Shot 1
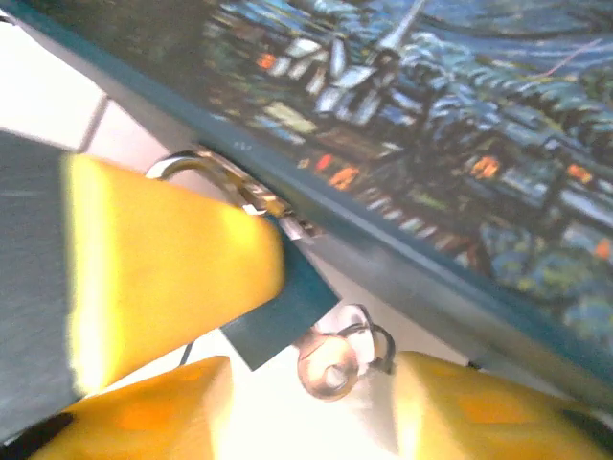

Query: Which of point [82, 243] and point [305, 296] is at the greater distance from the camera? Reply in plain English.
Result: Of the pair point [82, 243] and point [305, 296], the one farther out is point [305, 296].
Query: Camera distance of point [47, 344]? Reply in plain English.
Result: In this image, the depth of point [47, 344] is roughly 5.1 cm.
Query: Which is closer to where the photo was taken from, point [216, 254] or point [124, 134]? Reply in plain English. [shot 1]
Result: Of point [216, 254] and point [124, 134], the shallower in depth is point [216, 254].
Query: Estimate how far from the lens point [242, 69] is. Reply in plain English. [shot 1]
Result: Point [242, 69] sits 6.1 cm from the camera.
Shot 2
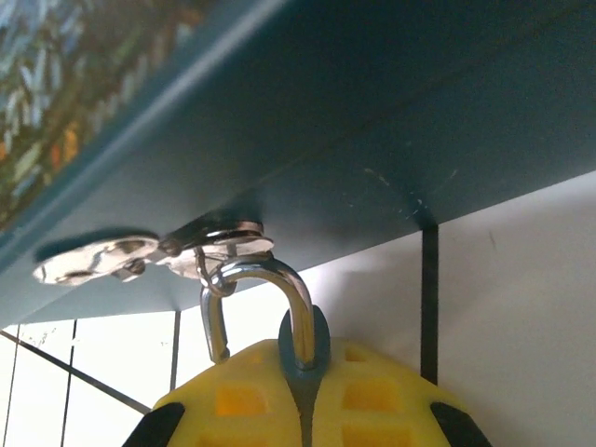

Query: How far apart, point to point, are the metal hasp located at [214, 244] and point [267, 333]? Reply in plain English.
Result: A straight line from the metal hasp located at [214, 244] to point [267, 333] would be 6.0 cm long.
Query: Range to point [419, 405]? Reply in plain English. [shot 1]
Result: The camera is separated from point [419, 405] by 7.8 cm.
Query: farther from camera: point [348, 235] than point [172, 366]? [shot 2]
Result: Nope
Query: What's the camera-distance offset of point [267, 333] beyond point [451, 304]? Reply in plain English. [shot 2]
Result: The offset in depth of point [267, 333] relative to point [451, 304] is 3.3 cm.
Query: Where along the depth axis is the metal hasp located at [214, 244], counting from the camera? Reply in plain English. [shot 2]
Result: The camera depth at the metal hasp located at [214, 244] is 6.4 cm.
